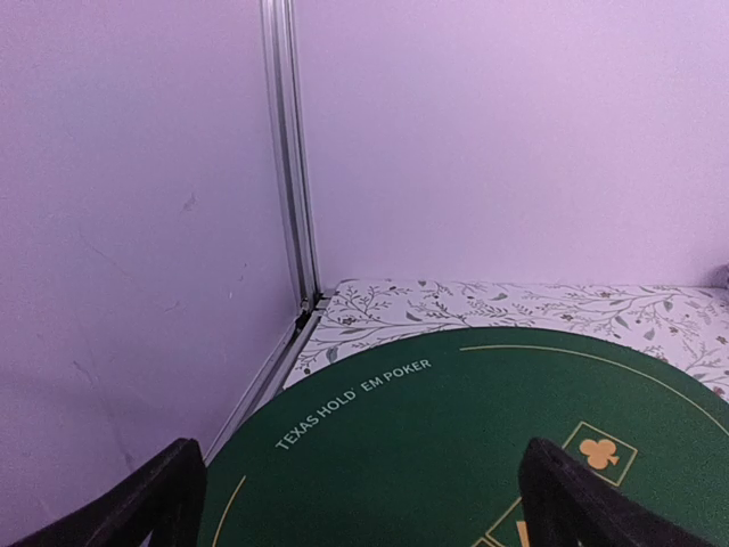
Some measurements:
What distance is pixel (354, 468) from the camera at? Use m. Answer: 0.258 m
Measured from the camera, is pixel (384, 260) farther than pixel (101, 500)? Answer: yes
Okay, how far behind pixel (488, 457) does pixel (284, 318) sit? Use m. Answer: 0.247 m
What's farther from the viewpoint: pixel (240, 480) or pixel (550, 242)? Answer: pixel (550, 242)
